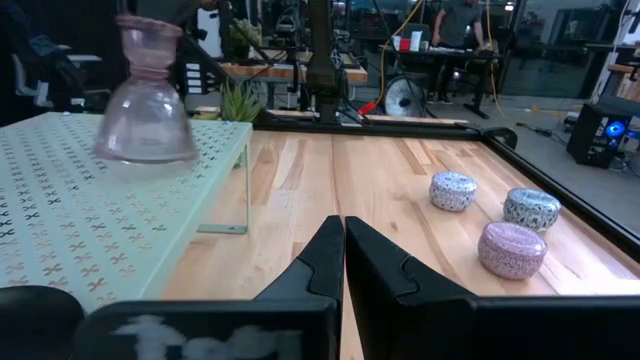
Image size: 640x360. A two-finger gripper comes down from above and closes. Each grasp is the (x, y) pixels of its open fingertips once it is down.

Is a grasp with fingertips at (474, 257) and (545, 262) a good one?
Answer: Yes

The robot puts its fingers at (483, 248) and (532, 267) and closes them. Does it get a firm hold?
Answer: No

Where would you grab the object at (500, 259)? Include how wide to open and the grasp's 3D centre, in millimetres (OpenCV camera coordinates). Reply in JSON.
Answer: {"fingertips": [[468, 242], [550, 275]], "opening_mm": 83, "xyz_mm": [208, 88, 356]}

